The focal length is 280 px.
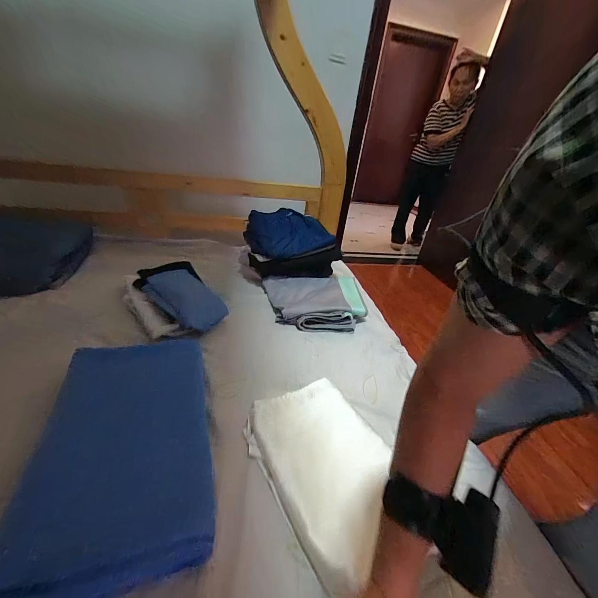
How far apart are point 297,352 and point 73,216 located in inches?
30.05

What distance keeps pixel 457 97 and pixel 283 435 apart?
144.5 centimetres

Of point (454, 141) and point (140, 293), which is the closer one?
point (140, 293)

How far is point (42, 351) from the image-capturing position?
53.9 cm

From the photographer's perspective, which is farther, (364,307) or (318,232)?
(318,232)

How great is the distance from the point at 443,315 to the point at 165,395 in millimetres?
1216

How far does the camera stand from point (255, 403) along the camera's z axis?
500mm

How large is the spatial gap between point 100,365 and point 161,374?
99mm

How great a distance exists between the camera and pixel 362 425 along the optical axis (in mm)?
499

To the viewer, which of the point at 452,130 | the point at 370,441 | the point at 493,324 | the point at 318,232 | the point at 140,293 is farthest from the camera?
the point at 452,130

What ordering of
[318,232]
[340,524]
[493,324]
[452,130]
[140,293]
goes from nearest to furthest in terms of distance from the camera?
[493,324] < [340,524] < [140,293] < [318,232] < [452,130]

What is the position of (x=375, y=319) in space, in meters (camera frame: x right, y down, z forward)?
(0.213, 0.056, 0.775)

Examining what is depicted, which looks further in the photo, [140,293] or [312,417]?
[140,293]

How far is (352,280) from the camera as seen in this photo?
0.881m

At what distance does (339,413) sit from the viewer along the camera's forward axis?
515 millimetres

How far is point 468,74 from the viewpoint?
42.88 inches

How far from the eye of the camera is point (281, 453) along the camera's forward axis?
43.9 centimetres

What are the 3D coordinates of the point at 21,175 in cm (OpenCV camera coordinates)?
(-71.8, -32.0, 71.8)

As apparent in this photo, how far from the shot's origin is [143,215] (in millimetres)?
887

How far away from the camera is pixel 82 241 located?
0.810 m

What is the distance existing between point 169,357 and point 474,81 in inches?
59.99

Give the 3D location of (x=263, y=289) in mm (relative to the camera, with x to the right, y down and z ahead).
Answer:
(-108, -30, 854)

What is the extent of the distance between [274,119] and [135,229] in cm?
58.7
